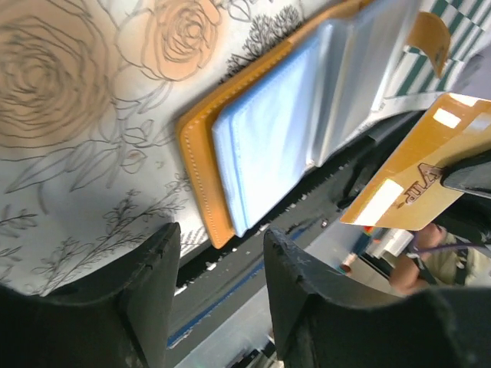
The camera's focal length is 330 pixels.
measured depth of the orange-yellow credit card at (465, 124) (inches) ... 5
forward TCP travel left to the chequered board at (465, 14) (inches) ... 9
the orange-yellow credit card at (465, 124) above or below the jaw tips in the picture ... above
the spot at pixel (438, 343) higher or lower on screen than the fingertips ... lower
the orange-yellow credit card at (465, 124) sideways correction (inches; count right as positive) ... 4
